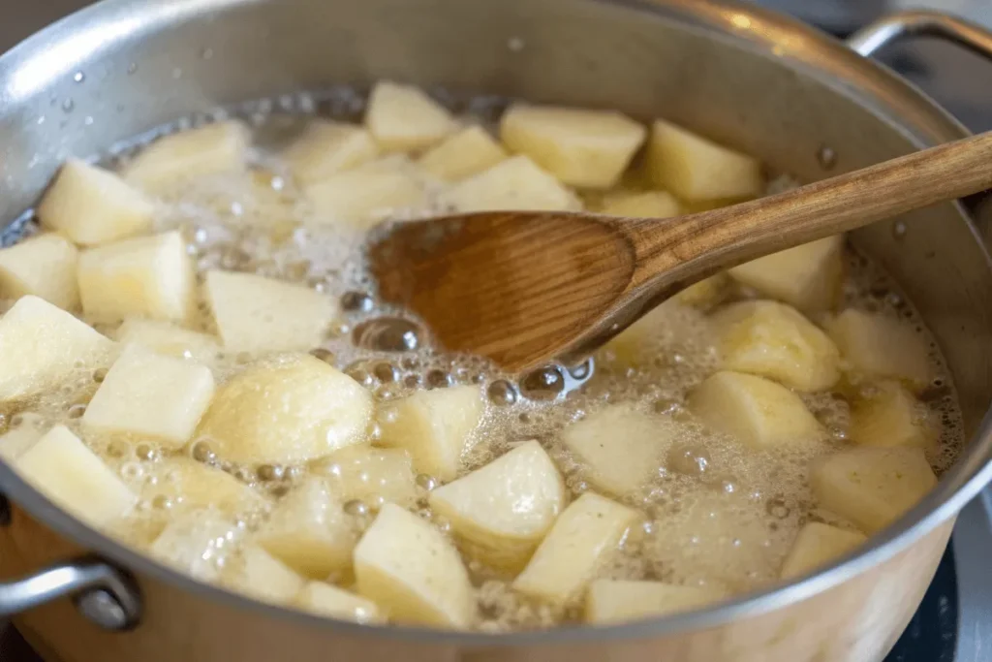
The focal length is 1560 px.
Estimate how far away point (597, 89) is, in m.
0.449
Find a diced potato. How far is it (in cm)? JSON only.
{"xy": [287, 412], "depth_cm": 35.5}
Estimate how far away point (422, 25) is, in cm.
44.2
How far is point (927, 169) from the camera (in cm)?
34.8
